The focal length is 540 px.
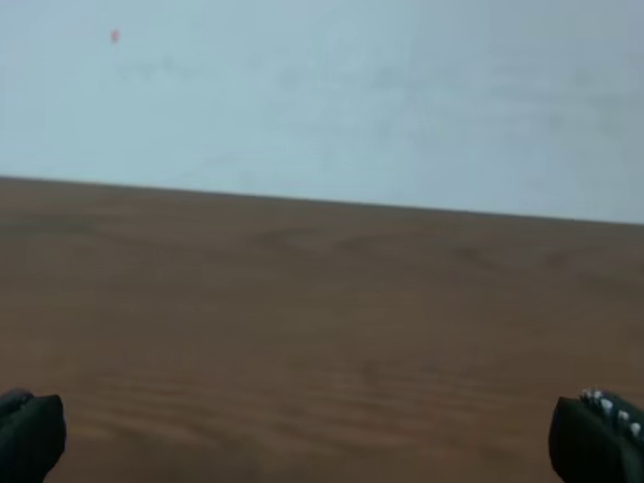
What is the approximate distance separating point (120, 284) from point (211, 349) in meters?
0.12

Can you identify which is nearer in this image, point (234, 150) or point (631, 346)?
point (631, 346)

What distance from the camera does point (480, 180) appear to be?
0.62m

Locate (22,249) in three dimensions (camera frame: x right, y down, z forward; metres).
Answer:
(-0.273, 0.007, 0.484)

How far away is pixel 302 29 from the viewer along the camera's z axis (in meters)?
0.54

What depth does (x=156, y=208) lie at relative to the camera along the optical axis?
57.9cm

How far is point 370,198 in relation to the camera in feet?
2.07

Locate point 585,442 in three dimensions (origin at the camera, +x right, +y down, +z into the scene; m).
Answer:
(0.045, 0.034, 0.092)

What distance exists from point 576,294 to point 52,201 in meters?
0.54

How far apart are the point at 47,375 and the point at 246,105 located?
0.34m

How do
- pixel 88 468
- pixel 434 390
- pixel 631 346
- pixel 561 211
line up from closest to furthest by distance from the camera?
pixel 88 468, pixel 434 390, pixel 631 346, pixel 561 211

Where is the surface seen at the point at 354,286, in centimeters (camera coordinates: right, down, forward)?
(2.8, 4.0, 48.2)

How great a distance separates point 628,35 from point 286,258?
0.41 m

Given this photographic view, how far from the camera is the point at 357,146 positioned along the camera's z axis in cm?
60.1

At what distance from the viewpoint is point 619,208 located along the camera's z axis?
0.64 meters

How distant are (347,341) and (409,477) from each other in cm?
12.2

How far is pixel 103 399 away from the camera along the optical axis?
34.4cm

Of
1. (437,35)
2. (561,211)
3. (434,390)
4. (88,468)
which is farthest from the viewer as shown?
(561,211)

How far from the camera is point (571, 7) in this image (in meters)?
0.53

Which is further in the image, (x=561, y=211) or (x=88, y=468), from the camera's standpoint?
(x=561, y=211)

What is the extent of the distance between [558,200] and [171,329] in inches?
18.42

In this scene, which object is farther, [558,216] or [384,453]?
[558,216]

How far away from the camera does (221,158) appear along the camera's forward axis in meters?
0.60
